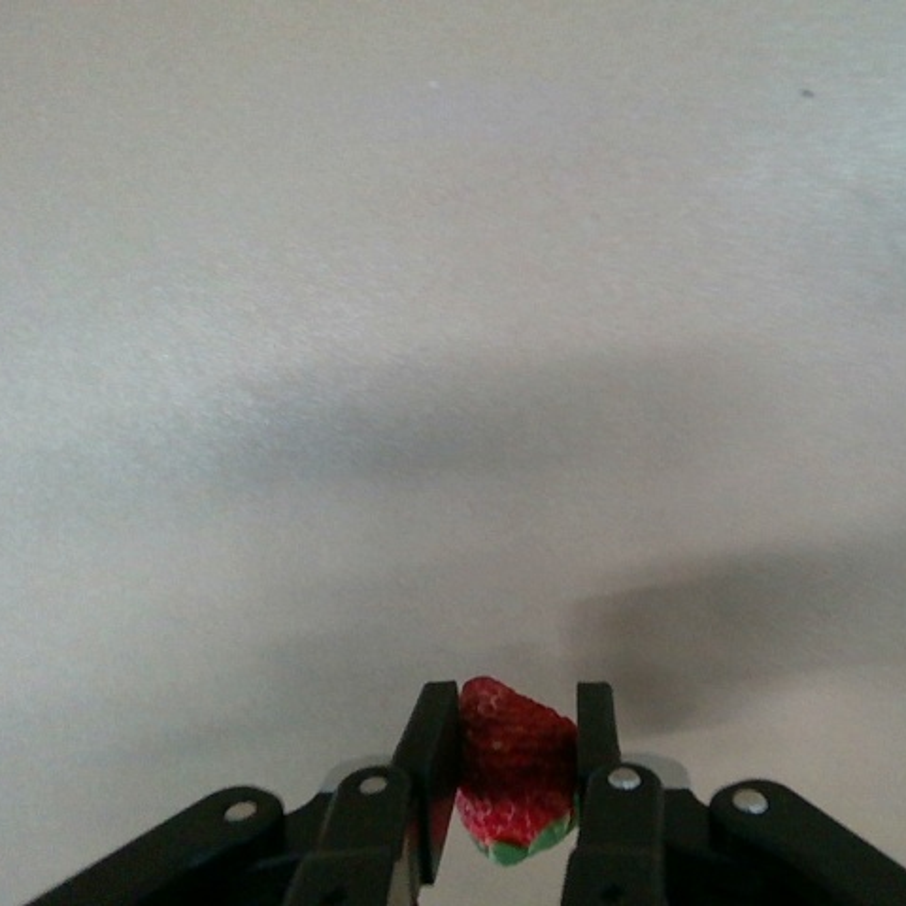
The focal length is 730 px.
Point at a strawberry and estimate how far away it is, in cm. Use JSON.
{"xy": [516, 791], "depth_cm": 14.9}
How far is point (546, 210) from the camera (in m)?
0.17
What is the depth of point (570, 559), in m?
0.19
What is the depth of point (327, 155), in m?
0.17
